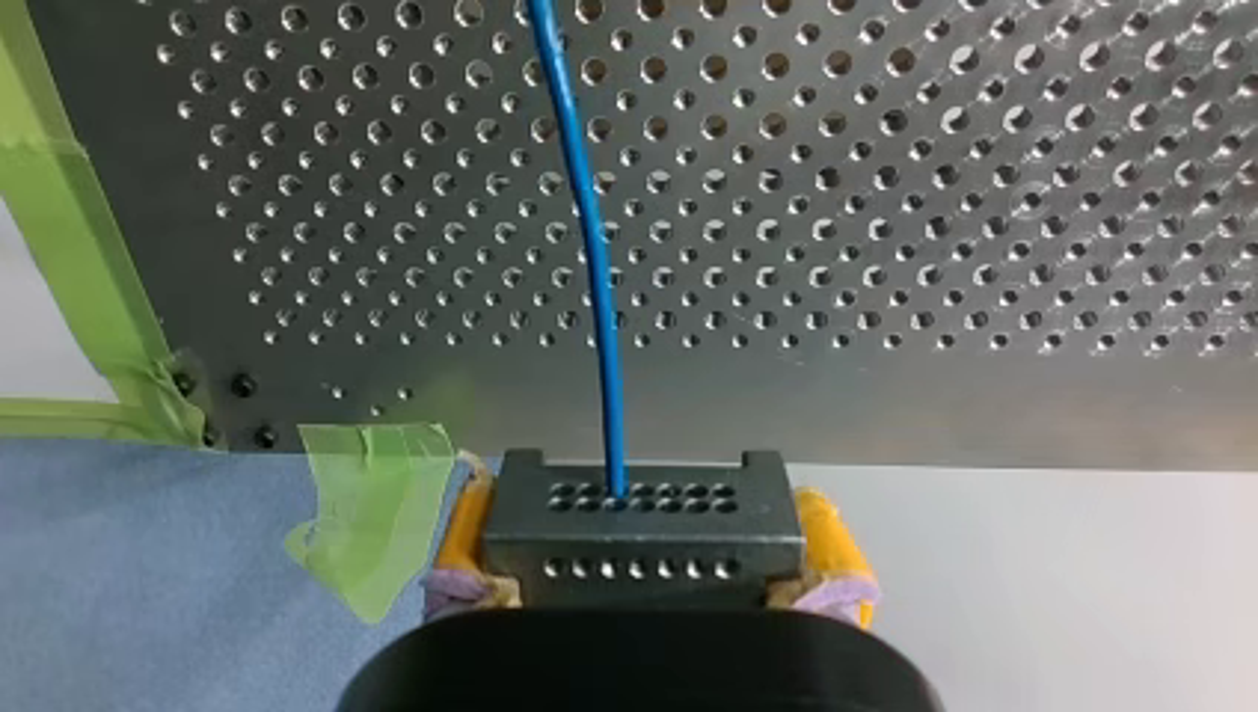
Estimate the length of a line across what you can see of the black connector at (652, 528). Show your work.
Physical span ≈ 4.0 cm
Endpoints: (485, 527), (799, 530)
Apparent span = sqrt((799 - 485)^2 + (530 - 527)^2) = 314 px
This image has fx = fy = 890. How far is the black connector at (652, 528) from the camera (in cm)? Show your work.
Depth = focal length * physical span / apparent span = 890 * 4.0 / 314 = 11.3 cm
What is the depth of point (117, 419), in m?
0.436
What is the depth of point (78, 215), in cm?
35.8
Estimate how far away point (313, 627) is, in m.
0.546
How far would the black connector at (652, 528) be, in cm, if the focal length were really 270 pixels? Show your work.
Depth = focal length * physical span / apparent span = 270 * 4.0 / 314 = 3.4 cm
